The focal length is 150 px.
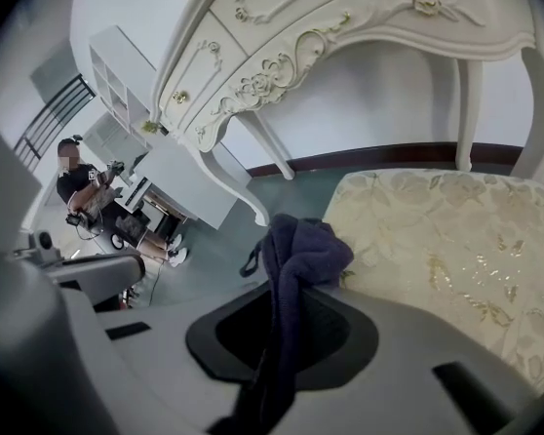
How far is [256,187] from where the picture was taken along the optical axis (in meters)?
1.205

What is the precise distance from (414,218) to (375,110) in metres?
0.631

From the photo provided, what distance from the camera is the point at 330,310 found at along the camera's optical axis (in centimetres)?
6.6

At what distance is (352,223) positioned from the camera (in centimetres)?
12.1

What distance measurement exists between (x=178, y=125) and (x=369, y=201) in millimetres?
530

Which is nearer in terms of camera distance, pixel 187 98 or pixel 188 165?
pixel 187 98

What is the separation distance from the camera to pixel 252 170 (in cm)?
125.8

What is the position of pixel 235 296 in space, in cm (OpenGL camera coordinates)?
(-2.1, -4.5, -7.9)

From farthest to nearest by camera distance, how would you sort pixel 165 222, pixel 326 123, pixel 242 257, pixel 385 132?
pixel 165 222 → pixel 242 257 → pixel 326 123 → pixel 385 132

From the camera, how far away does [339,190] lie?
6.16 inches

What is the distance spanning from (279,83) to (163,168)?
103.3 centimetres

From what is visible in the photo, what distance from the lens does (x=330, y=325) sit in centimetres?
6.6

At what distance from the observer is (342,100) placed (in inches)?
18.27

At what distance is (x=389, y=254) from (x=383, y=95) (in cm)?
64.8

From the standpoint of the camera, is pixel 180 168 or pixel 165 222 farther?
pixel 165 222

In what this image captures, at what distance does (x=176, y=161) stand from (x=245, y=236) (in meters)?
0.727

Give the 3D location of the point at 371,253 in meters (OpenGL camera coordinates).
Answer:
(0.077, -0.029, -0.098)

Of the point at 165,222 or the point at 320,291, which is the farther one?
the point at 165,222

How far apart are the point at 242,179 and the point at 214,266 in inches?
30.21

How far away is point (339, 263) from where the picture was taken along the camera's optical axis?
0.094 m

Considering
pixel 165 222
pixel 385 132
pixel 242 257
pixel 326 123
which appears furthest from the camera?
pixel 165 222

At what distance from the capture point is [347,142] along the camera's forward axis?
2.056 feet

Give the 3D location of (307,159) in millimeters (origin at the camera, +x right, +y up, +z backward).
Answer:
(218, 360, -846)
